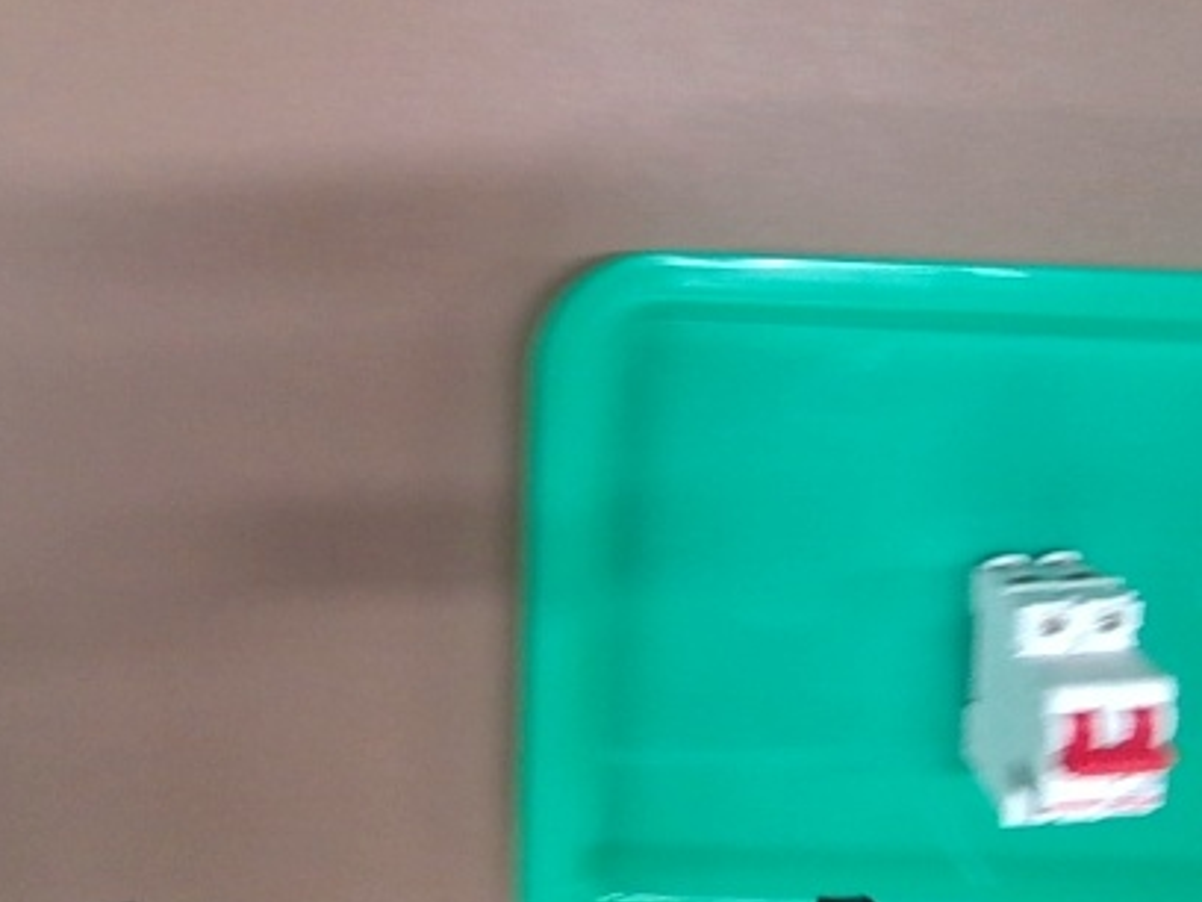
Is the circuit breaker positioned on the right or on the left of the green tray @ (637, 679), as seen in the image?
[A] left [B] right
B

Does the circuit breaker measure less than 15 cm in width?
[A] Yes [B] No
A

